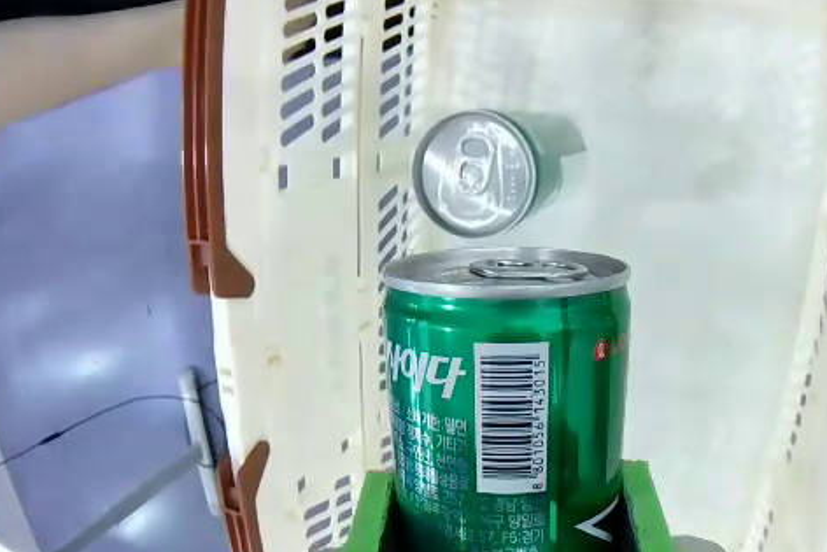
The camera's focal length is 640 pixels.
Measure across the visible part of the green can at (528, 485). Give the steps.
Real size ~ 4.6 cm
Opposite edges: (396, 485), (619, 485)
Apparent size = 619 - 396 = 223 px
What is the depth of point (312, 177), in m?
0.26
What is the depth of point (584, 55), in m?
0.34
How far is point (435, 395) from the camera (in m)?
0.12
